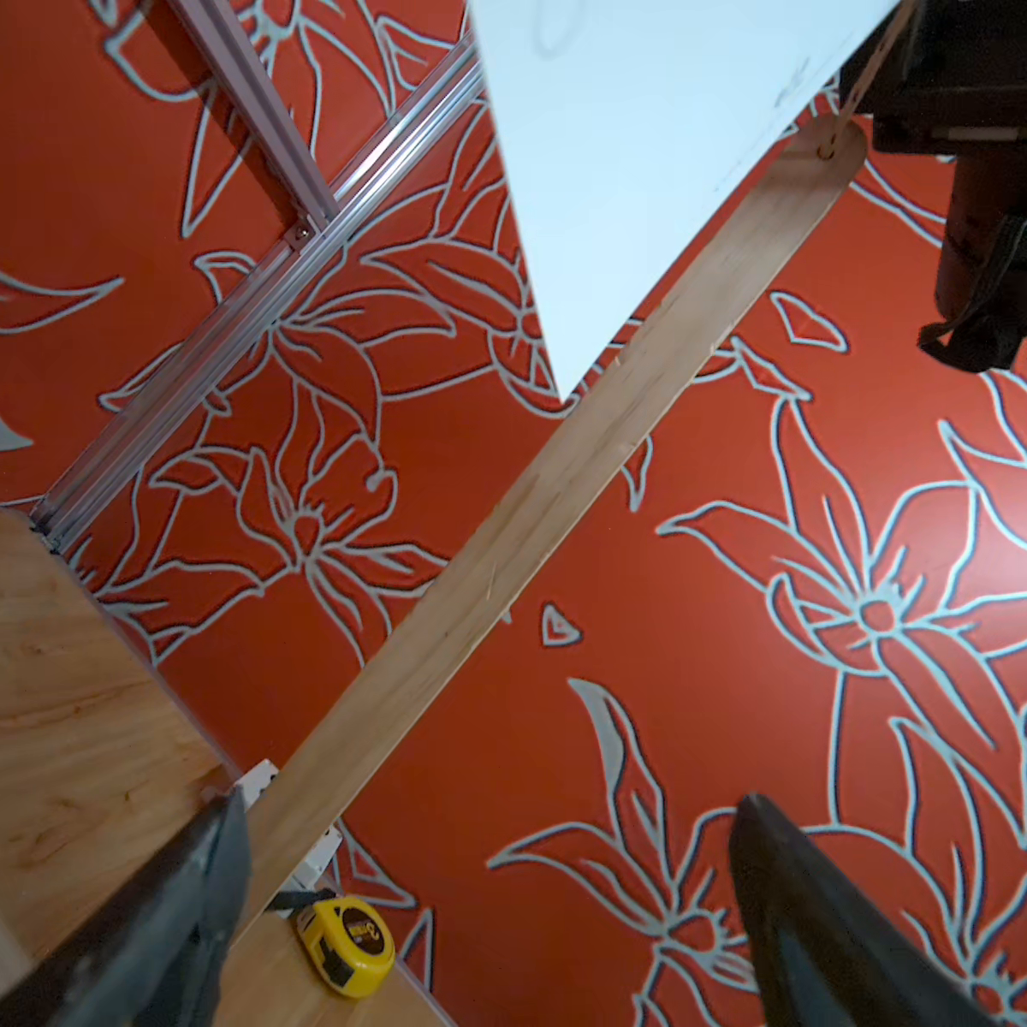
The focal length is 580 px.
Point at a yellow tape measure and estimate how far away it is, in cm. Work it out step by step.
Location: (342, 932)
Opposite edges: (312, 963), (385, 927)
Span in pixels = sqrt((385 - 312)^2 + (963 - 927)^2) = 81 px
True span ≈ 5.1 cm
Distance = focal length * true span / span in pixels = 580 * 5.1 / 81 = 36.5 cm
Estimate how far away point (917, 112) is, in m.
0.199
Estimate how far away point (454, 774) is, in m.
0.525
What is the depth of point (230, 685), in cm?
55.5
